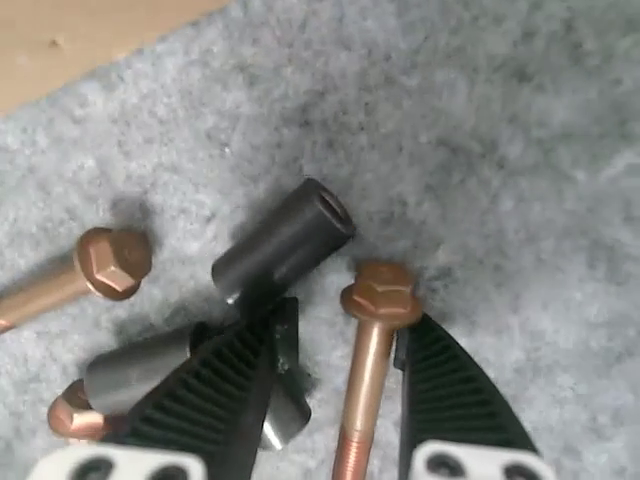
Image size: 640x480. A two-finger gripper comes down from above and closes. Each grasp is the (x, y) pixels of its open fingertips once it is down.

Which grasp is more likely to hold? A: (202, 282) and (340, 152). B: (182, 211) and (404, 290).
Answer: A

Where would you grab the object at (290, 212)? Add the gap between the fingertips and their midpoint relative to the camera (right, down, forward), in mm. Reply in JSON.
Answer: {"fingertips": [[221, 307], [366, 174]], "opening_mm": 55, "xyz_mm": [-11, 1, 119]}

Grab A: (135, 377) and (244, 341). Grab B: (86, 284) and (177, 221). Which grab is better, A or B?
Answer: B

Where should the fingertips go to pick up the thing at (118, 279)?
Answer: [[80, 281], [188, 234]]

